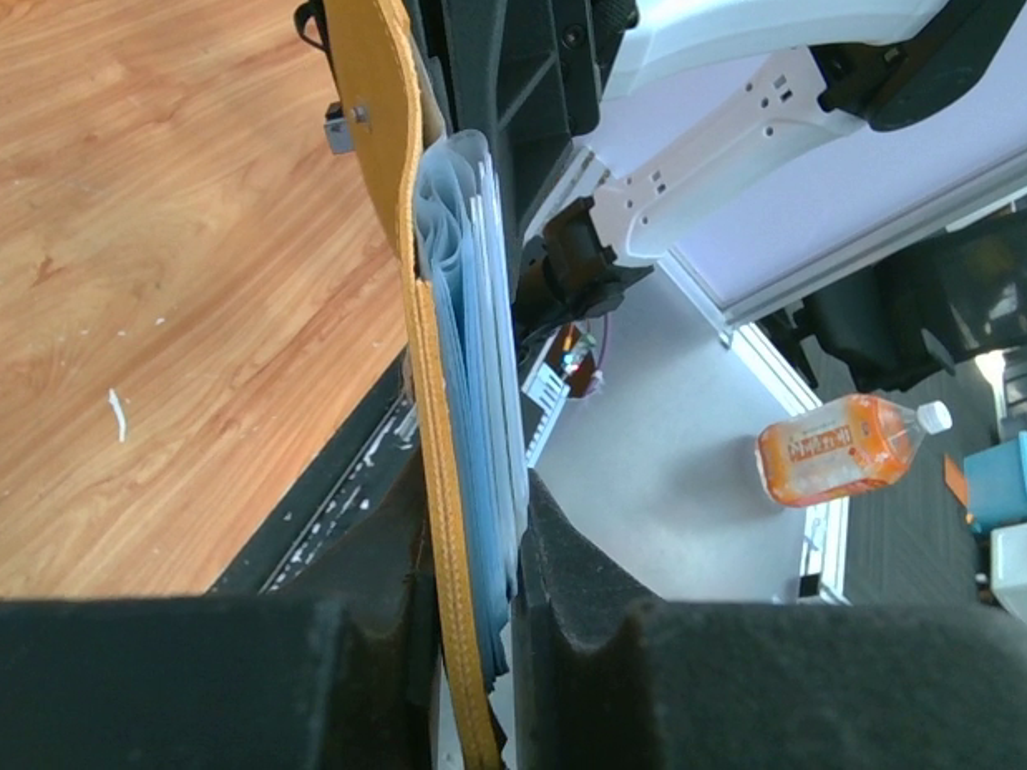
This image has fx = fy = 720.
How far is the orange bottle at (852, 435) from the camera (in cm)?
78.8
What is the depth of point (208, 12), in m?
0.598
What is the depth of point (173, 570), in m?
0.420
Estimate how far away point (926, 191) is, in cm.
76.8
